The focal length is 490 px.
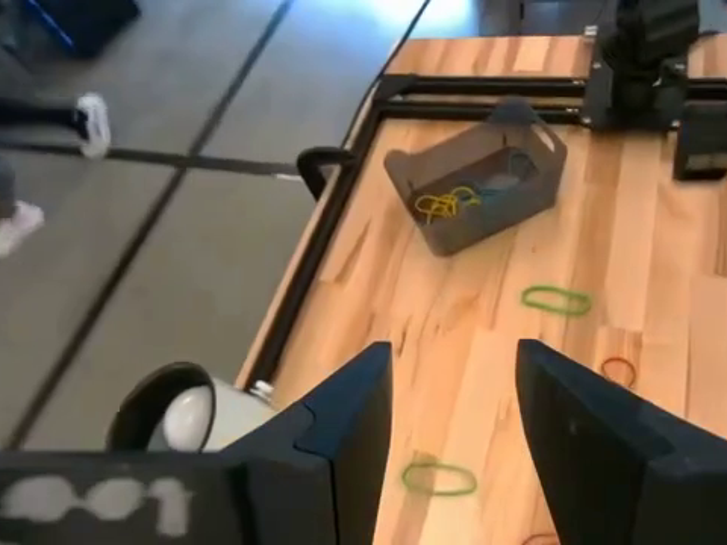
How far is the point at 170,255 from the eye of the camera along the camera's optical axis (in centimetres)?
201.4

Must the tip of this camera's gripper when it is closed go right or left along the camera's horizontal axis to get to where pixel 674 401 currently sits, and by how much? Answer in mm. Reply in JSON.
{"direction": "right", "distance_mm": 284}

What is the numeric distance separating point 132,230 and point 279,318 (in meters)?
1.767

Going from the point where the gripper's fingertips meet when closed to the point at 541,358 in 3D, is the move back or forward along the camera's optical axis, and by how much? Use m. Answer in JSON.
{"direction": "back", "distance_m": 0.017}

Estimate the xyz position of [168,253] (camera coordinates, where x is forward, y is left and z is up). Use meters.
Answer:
(2.022, 0.761, 0.074)

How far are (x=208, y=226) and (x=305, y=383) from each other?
1570mm

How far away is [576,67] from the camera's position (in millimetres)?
706

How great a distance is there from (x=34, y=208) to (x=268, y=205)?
3.711 ft

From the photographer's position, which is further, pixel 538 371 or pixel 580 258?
pixel 580 258

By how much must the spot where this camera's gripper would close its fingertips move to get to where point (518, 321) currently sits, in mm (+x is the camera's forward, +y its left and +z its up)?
(436, -156, -36)

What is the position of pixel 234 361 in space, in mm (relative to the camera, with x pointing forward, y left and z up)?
(1664, 421, -293)

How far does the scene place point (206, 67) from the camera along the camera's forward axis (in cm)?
266.7

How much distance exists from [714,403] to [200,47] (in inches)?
117.56

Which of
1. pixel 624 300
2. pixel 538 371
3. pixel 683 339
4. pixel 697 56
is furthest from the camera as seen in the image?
pixel 697 56

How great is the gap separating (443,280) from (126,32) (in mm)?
3327

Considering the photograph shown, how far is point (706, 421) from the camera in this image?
1.414 ft

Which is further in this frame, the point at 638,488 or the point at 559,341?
the point at 559,341

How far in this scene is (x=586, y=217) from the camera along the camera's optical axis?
58.1 cm

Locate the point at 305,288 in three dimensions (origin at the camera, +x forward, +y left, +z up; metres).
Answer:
(0.656, 0.074, -0.021)

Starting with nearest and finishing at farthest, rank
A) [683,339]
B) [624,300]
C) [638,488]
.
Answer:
[638,488]
[683,339]
[624,300]

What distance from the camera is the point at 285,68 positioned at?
8.049ft

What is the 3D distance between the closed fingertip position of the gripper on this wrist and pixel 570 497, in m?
0.037

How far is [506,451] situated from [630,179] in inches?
14.67

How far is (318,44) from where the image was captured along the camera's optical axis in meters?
2.484

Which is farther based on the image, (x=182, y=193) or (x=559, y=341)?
(x=182, y=193)

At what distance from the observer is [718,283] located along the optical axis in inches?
19.26

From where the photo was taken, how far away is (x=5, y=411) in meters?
1.862
